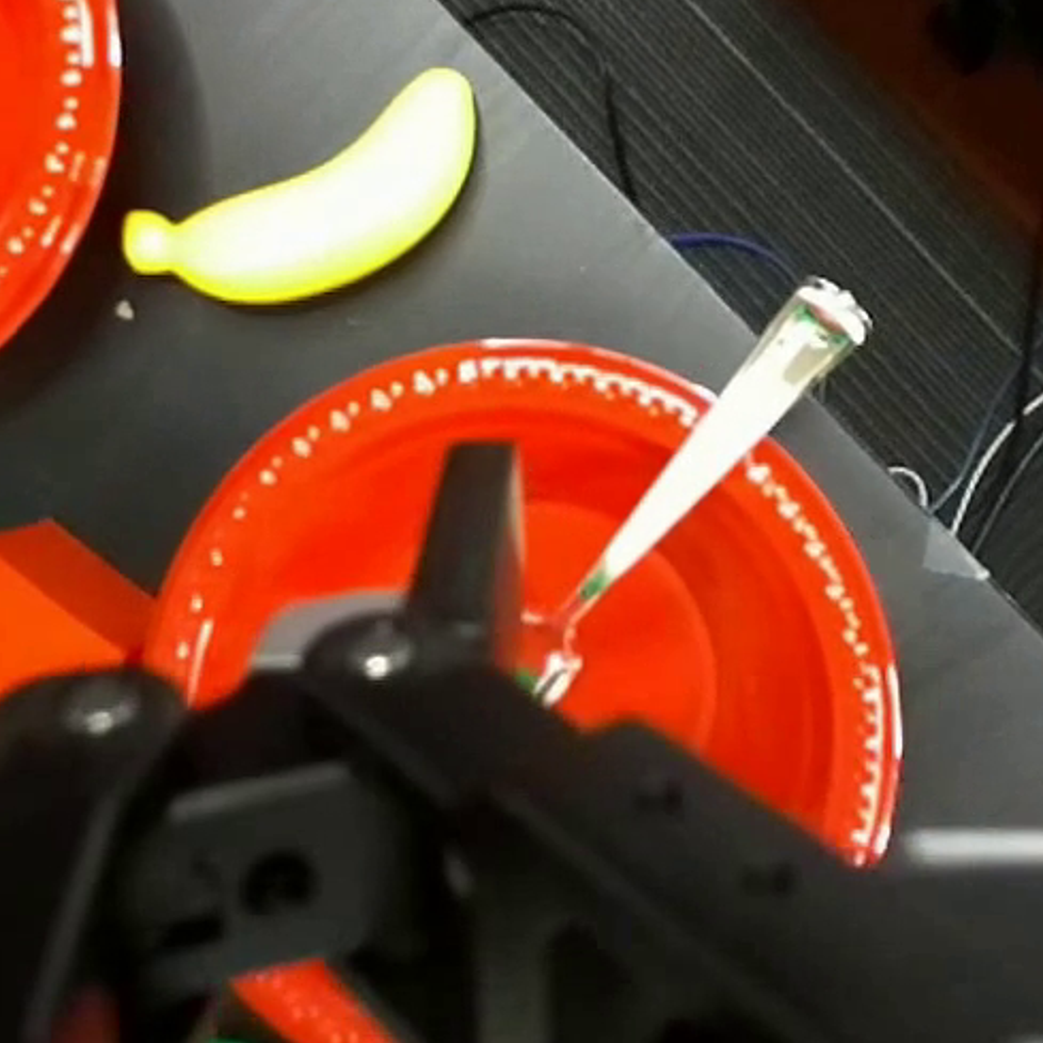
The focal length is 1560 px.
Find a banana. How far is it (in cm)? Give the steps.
Pixel: (325, 210)
Edges: (178, 278), (479, 135)
Span in pixels = sqrt((479 - 178)**2 + (278 - 135)**2) = 333 px
Actual span ~ 8.5 cm
Depth = focal length * actual span / span in pixels = 1560 * 8.5 / 333 = 39.8 cm
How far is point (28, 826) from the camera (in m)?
0.095
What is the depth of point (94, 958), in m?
0.088
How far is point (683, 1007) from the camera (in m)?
0.081
